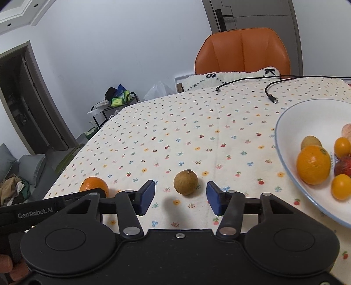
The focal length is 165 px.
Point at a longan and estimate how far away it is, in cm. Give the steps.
Position in the image: (185, 182)
Edges: (177, 191), (195, 173)
Size in pixels = √((195 − 177)² + (191 − 173)²) = 25 px
Real size ≈ 2.7 cm
Depth = focal length × real size ÷ size in pixels = 165 × 2.7 ÷ 25 = 17.8 cm
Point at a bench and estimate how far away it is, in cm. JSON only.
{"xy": [175, 131], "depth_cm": 28.6}
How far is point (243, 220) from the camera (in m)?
0.118
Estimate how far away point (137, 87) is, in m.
1.745
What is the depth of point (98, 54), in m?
1.554
